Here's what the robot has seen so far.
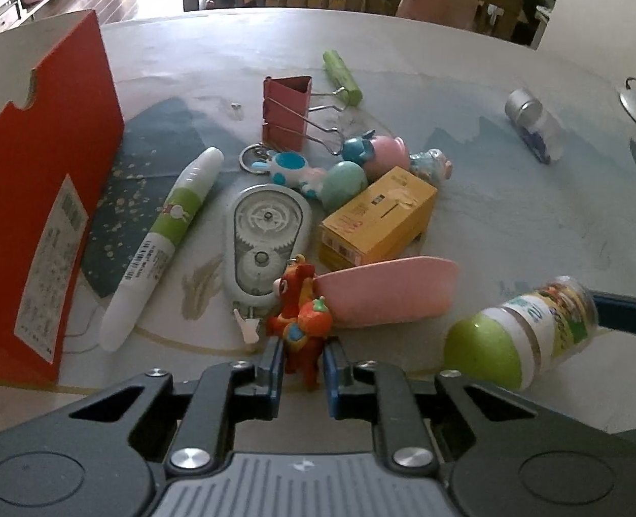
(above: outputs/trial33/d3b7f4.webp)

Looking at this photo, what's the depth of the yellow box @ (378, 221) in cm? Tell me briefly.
It's 19.8 centimeters away.
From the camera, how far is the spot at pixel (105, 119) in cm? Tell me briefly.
Estimated at 22.9 centimeters.
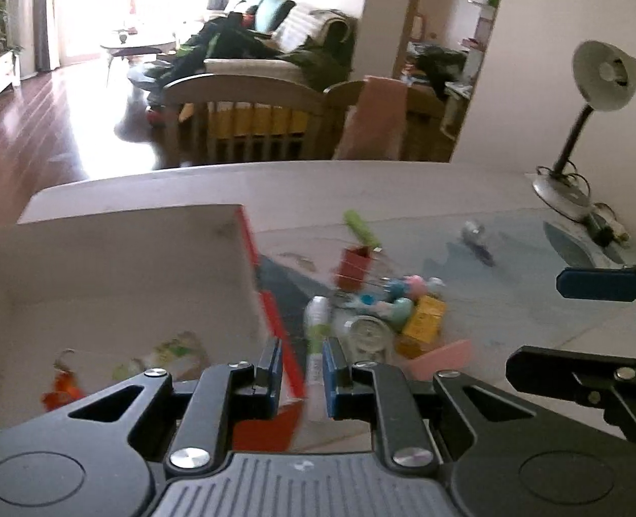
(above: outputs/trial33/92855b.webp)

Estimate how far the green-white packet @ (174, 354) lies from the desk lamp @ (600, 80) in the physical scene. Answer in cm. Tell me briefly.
About 83.4 centimeters, straight-line.
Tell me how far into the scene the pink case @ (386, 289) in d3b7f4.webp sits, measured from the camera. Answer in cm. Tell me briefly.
It's roughly 16.5 centimeters from the lens.
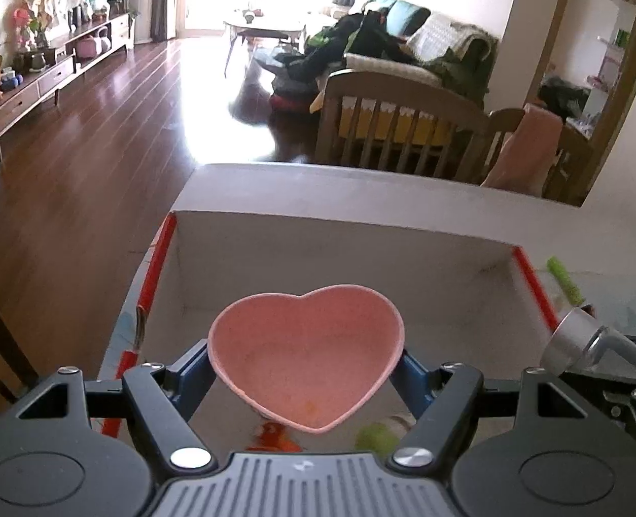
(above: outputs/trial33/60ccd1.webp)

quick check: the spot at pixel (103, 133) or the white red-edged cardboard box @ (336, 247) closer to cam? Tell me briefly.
The white red-edged cardboard box @ (336, 247).
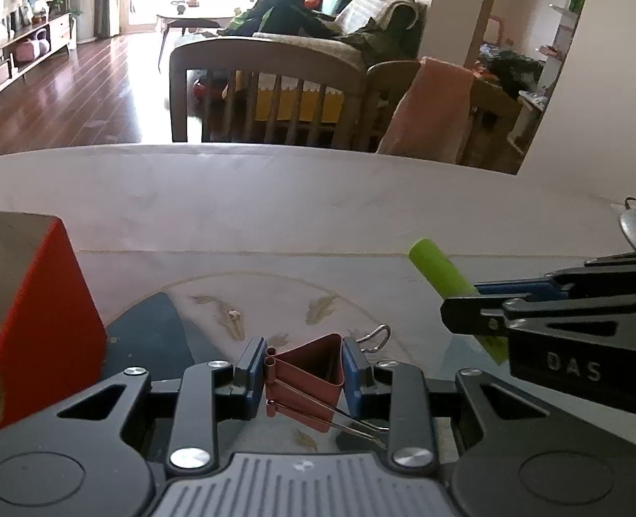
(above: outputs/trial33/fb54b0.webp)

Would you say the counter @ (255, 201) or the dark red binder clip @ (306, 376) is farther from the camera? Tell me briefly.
The counter, by depth.
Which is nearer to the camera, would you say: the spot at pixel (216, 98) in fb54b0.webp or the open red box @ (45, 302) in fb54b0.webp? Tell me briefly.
The open red box @ (45, 302) in fb54b0.webp is nearer.
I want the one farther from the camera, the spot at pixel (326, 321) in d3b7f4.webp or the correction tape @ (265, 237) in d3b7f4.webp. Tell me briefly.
The correction tape @ (265, 237) in d3b7f4.webp is the more distant one.
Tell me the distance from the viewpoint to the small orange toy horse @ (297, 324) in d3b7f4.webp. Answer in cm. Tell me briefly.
The small orange toy horse @ (297, 324) in d3b7f4.webp sits about 15.7 centimeters away.
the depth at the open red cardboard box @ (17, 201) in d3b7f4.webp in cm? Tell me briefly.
Around 13.1 centimeters.
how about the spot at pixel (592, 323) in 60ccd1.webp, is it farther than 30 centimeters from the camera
No
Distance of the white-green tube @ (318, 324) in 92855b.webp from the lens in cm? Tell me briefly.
Somewhere near 39.1 centimeters.
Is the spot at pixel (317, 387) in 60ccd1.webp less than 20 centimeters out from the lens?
Yes
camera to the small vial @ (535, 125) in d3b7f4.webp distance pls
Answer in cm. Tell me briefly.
It's roughly 30.7 centimeters from the lens.
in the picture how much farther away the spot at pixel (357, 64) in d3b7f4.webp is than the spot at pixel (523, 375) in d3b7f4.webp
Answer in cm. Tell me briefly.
My estimate is 21.8 centimeters.
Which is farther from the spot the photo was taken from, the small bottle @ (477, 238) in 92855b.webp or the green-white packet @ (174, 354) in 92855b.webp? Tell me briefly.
The farther one is the small bottle.
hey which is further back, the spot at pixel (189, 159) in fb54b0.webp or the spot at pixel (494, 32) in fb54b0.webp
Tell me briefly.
Looks like the spot at pixel (494, 32) in fb54b0.webp.
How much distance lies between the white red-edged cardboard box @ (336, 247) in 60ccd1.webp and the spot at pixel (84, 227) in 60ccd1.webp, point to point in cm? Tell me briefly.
157.3 centimeters
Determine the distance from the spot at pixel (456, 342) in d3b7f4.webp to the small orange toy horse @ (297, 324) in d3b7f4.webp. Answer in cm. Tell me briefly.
Around 7.2 centimeters, point to point.
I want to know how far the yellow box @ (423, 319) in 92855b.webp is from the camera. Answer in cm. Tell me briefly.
Maybe 40.0 centimeters.
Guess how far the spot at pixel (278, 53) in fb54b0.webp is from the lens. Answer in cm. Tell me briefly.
I'd say 77.2 centimeters.
